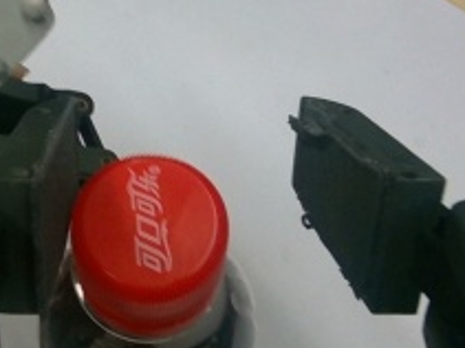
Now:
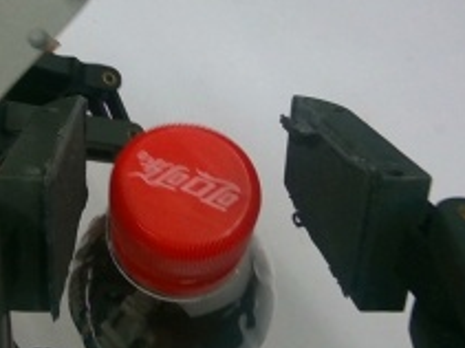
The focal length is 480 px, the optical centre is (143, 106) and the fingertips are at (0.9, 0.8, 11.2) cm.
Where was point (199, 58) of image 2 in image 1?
[177, 77]
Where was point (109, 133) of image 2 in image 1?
[82, 160]
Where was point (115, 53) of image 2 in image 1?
[92, 75]
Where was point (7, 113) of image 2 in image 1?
out of view
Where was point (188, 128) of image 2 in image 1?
[156, 159]
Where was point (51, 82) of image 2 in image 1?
[18, 109]
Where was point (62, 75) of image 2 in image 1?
[28, 97]
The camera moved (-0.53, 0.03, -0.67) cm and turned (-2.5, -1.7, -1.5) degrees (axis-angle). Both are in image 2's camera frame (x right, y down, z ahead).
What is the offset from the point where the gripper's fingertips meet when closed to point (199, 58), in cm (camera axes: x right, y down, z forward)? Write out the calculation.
Same point in image 1: (177, 77)
Lens distortion: small
Without the rotation = (177, 77) rotated by (2.5, 1.7, 1.5) degrees = (193, 57)
Shift in x = 193 - 199 = -6 px, too small to triangulate
Estimated depth ~ 36.0 cm
Right of the camera = (x - centre x) * depth / focal length = (199 - 143) * 36.0 / 480 = 4.2 cm
Down from the camera = (y - centre y) * depth / focal length = (58 - 106) * 36.0 / 480 = -3.6 cm
From the fingertips = (right, down, depth) - fingertips = (4.2, -3.6, 36.0) - (0.9, 0.8, 11.2) = (3.3, -4.4, 24.8) cm
Would closing now pinch that exact spot? no
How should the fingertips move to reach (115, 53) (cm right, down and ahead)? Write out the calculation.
Same point in image 1: (92, 75)
Lens distortion: small
Without the rotation = (92, 75) rotated by (2.5, 1.7, 1.5) degrees = (107, 53)
Shift in x = 107 - 115 = -8 px, too small to triangulate
Estimated depth ~ 36.6 cm
Right of the camera = (x - centre x) * depth / focal length = (115 - 143) * 36.6 / 480 = -2.1 cm
Down from the camera = (y - centre y) * depth / focal length = (53 - 106) * 36.6 / 480 = -4.0 cm
From the fingertips = (right, down, depth) - fingertips = (-2.1, -4.0, 36.6) - (0.9, 0.8, 11.2) = (-3.0, -4.8, 25.4) cm
Would closing now pinch that exact spot? no
